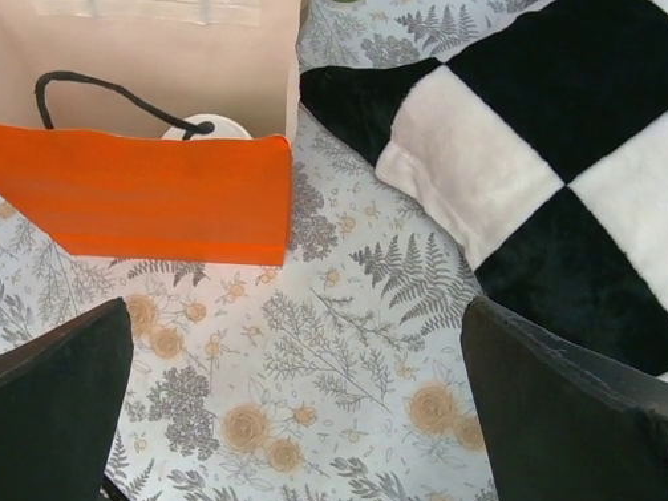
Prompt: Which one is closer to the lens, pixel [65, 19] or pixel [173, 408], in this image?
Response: pixel [65, 19]

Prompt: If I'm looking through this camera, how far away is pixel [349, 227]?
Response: about 23.1 inches

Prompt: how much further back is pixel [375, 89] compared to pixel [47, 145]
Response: about 8.6 inches

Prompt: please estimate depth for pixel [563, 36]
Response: about 18.5 inches

